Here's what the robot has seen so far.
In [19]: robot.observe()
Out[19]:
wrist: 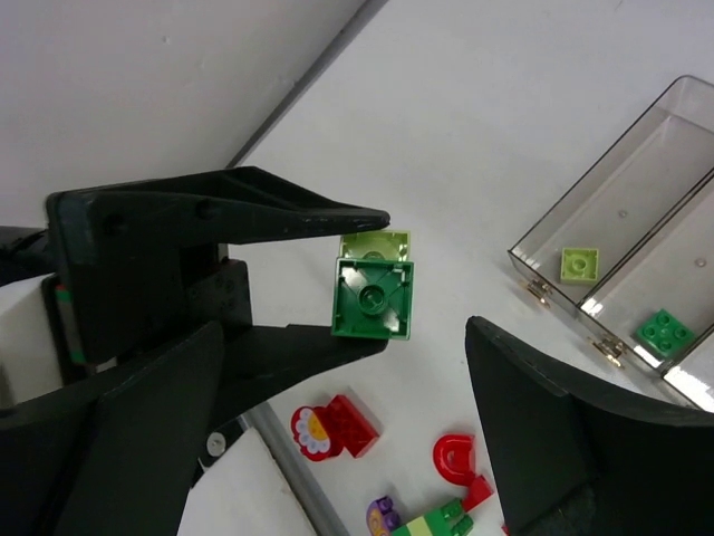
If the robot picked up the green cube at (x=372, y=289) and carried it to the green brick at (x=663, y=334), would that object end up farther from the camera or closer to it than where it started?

farther

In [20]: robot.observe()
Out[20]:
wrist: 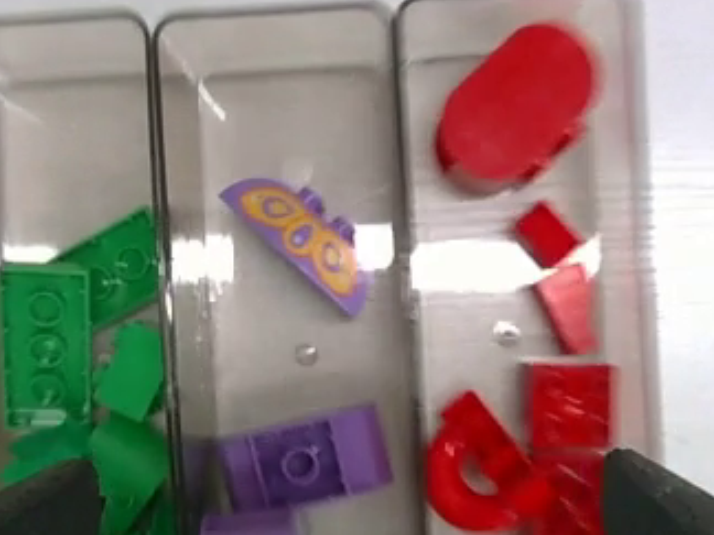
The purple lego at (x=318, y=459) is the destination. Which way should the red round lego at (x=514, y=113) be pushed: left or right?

left

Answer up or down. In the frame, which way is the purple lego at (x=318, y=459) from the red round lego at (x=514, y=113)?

down

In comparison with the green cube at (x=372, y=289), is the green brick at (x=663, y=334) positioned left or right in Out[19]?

right

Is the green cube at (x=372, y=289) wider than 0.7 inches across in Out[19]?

yes

